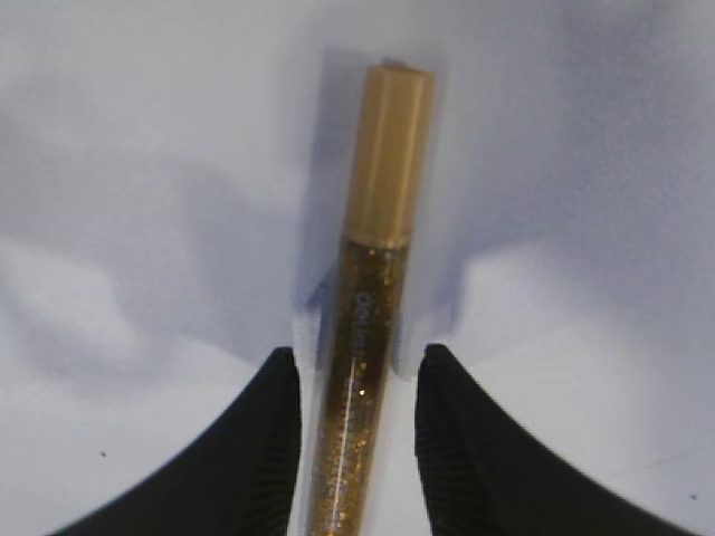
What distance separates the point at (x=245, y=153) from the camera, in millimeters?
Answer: About 112 millimeters
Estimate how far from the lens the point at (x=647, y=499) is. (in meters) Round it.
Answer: About 0.15 meters
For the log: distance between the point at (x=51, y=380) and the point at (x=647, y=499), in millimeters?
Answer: About 157 millimeters
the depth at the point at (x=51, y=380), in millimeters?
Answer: About 137 millimeters
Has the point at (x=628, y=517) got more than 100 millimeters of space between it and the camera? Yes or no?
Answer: No
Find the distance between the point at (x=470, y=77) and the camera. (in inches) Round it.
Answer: About 4 inches
